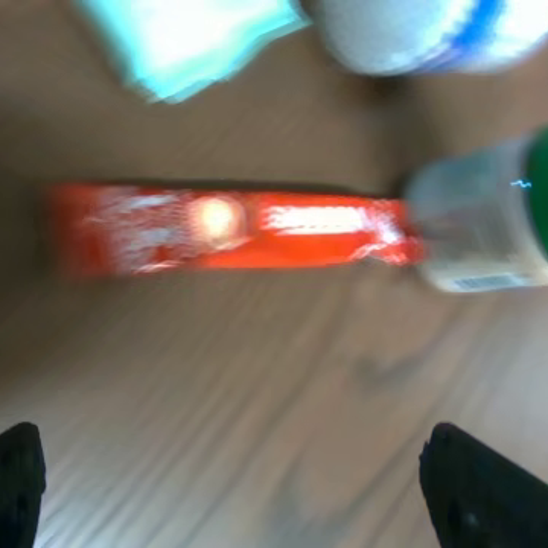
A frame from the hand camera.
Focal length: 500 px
What's the red pouch's width?
=> 2.6 centimeters
Let me know the depth of the white bottle at (x=391, y=37).
=> 20.0 centimeters
Find the depth of the teal packet.
=> 16.1 centimeters
Please determine how far apart the red pouch at (x=131, y=229) and the white bottle at (x=391, y=37) are.
=> 13.7 centimeters
